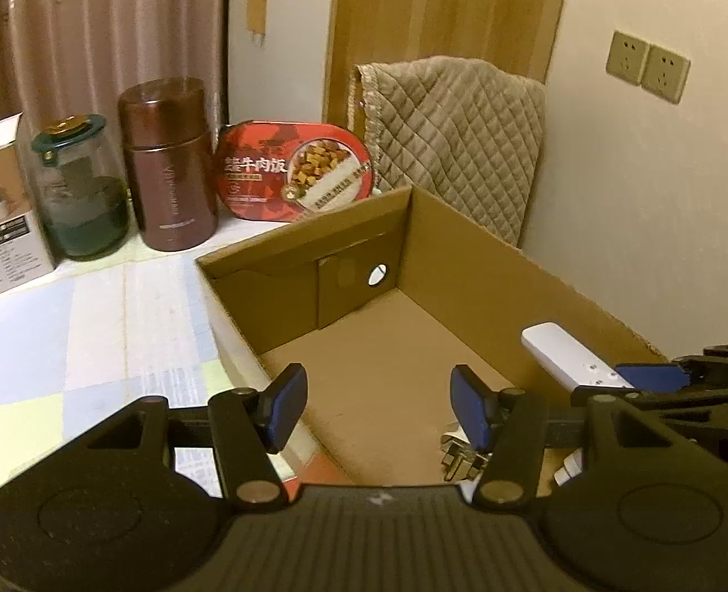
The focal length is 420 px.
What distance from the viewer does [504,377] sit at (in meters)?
0.38

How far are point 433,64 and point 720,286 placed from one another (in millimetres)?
638

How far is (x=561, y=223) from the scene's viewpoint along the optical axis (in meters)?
0.85

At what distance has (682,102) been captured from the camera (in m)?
0.51

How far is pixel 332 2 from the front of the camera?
1.587 ft

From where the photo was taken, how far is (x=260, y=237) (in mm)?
302

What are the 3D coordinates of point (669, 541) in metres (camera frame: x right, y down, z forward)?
(0.044, 0.037, 0.040)

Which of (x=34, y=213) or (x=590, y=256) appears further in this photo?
(x=590, y=256)

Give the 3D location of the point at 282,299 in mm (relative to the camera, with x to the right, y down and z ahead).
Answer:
(-70, 3, 354)

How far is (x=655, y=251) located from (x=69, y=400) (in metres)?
0.92

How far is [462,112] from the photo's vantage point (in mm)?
637

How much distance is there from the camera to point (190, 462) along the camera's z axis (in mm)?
294

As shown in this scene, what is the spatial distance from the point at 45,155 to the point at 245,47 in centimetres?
74.7

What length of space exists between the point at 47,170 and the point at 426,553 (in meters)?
0.51

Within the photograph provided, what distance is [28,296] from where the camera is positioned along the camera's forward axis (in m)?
0.39

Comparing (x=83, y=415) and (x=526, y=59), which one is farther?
(x=526, y=59)

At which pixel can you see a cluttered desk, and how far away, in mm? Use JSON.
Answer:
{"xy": [86, 318], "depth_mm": 383}

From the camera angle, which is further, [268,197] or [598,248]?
[598,248]
